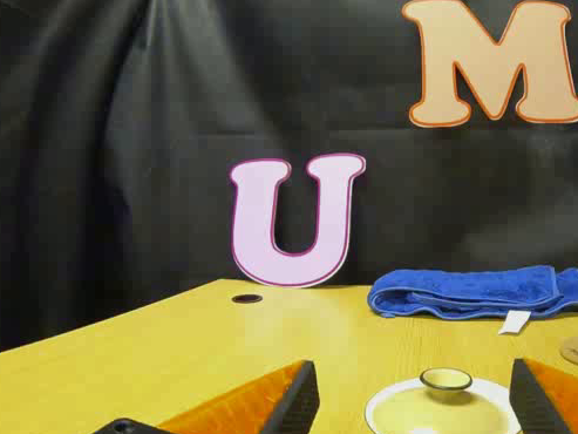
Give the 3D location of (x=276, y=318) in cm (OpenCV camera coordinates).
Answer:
(-2.6, 16.9, 54.3)

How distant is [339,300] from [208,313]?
22.5cm

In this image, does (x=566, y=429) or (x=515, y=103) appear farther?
(x=515, y=103)

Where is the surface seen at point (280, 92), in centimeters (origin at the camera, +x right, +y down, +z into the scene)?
(-3.1, -30.4, 78.3)

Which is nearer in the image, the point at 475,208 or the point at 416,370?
the point at 416,370

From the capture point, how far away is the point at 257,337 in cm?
46.8

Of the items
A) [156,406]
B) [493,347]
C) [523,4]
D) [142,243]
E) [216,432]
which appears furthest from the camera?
[142,243]

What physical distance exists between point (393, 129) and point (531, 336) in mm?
494

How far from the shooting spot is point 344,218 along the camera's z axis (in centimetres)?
73.1

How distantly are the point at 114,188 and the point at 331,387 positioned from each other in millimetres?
682

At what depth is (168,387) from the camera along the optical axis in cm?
31.5

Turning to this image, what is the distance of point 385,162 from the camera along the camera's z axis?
69.7 cm

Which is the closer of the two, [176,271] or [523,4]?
[523,4]

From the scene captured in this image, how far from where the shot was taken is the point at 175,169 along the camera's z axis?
2.765 feet

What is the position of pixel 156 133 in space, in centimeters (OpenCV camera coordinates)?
(-32.0, -20.9, 82.2)

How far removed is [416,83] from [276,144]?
32.8cm

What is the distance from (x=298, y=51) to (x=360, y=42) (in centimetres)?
14.2

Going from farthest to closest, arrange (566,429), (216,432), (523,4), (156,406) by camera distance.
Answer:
(523,4) > (156,406) > (216,432) > (566,429)

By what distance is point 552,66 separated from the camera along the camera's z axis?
1.729 feet

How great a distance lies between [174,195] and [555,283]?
0.788 meters

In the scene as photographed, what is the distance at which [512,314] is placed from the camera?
1.353 ft

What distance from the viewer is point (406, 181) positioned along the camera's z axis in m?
0.681

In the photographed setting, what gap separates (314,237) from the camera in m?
0.772
